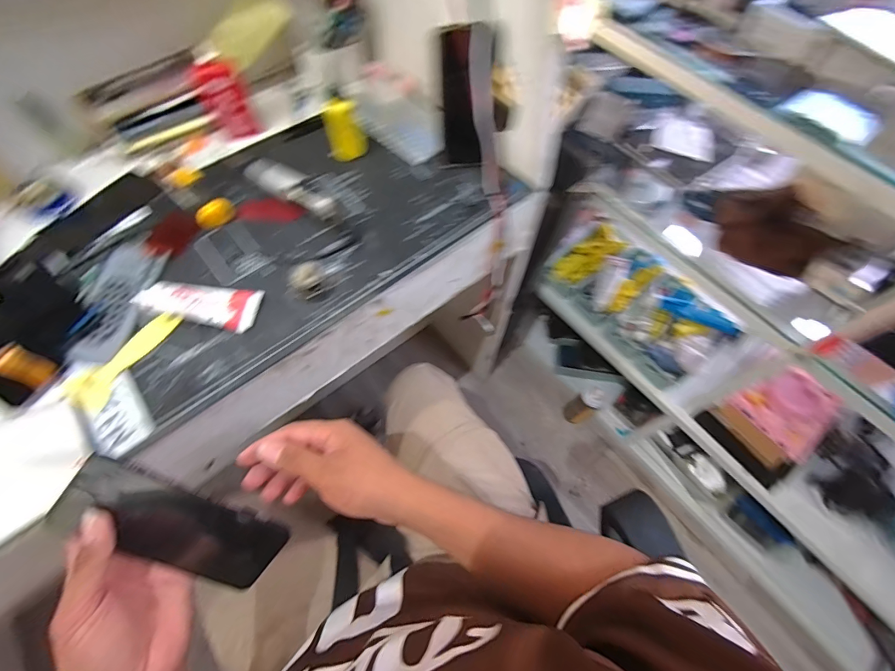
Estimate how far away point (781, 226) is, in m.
0.650
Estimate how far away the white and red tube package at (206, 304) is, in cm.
44.4
